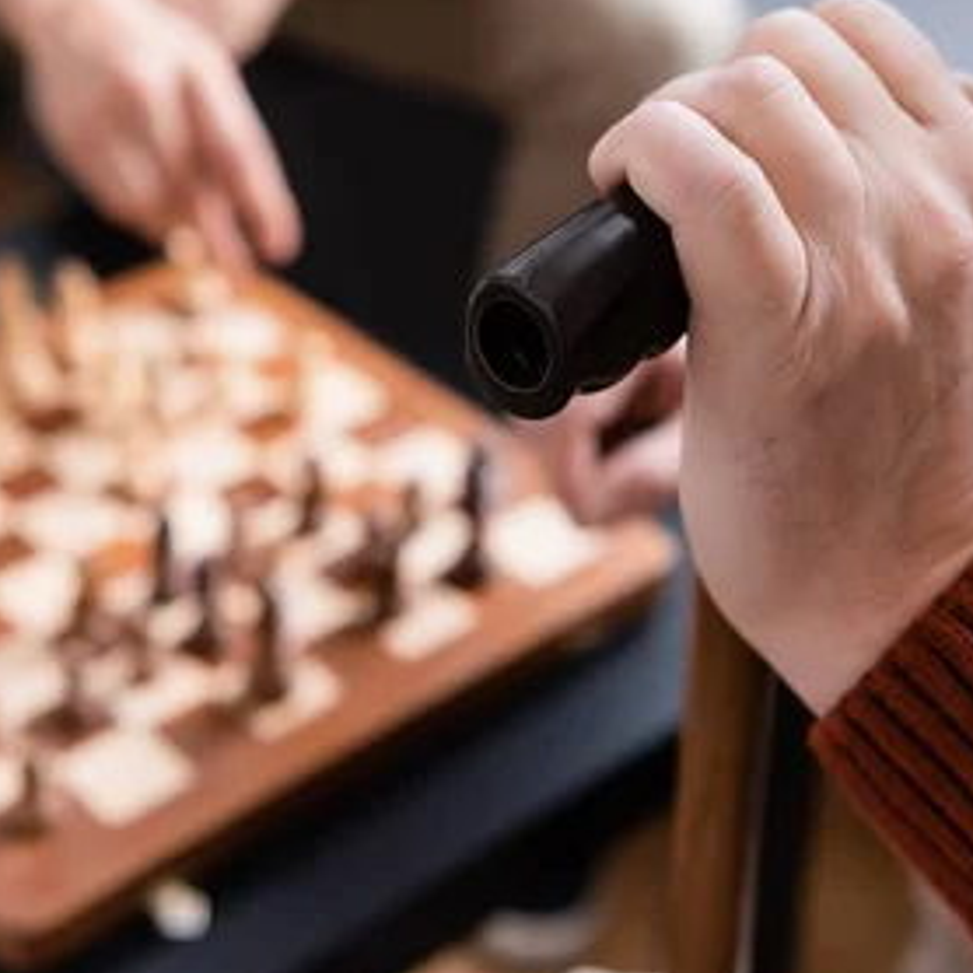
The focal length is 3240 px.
From the lens, the chess piece at (19, 337) is about 4.5 ft away.
Out of the point at (36, 386) and the point at (306, 124), closest to the camera is the point at (36, 386).
Along the camera's viewing axis, the black chess piece at (474, 519) is 4.1 ft out.
distance from the chess piece at (19, 337) to the black chess piece at (474, 519) is roughly 0.7 ft
Measured in 3D, the distance from the point at (904, 803) to the point at (36, 386) is 1.7 ft.
The photo places the point at (904, 803) at a depth of 3.0 ft.
From the viewpoint of this photo, the point at (250, 554) is 4.1 ft away.
